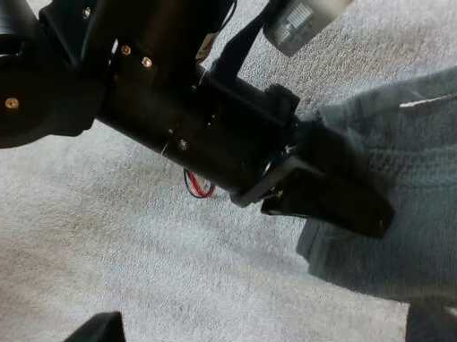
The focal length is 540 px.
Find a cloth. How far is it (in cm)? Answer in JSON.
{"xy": [432, 136], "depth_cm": 36.2}
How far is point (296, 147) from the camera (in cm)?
27.8
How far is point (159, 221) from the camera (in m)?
0.47
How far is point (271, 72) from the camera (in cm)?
45.1
